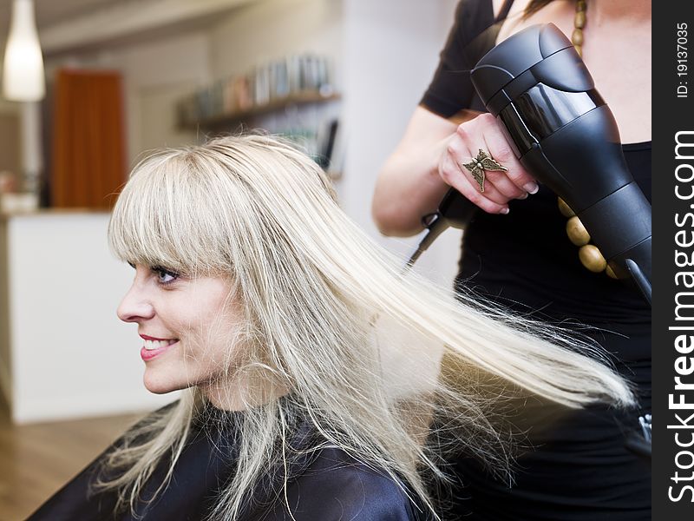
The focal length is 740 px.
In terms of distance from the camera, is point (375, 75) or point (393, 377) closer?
point (393, 377)

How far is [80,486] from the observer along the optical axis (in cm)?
104

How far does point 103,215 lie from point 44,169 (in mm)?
4583

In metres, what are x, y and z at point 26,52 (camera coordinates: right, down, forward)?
(-1.66, -1.08, 3.80)

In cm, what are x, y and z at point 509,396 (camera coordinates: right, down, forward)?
(15, 13, 69)

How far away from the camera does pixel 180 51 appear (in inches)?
258

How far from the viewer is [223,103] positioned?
17.7 ft

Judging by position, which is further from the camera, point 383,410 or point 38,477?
point 38,477

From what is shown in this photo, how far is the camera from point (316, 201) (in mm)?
778

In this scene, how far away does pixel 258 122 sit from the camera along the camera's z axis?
5.03 meters

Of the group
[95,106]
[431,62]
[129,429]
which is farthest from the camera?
[95,106]

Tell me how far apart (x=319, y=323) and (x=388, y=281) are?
0.09 metres

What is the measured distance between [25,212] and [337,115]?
63.1 inches

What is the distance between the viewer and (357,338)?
0.77 metres

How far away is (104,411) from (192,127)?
311cm

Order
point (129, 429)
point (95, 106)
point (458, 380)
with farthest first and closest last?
point (95, 106), point (129, 429), point (458, 380)

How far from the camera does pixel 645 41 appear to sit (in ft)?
2.03

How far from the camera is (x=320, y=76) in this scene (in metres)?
3.59

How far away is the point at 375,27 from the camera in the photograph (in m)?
1.02

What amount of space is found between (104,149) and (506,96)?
7.29m

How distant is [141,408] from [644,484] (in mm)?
3299

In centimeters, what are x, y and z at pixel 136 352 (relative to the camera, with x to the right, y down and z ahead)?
(-103, 45, 359)
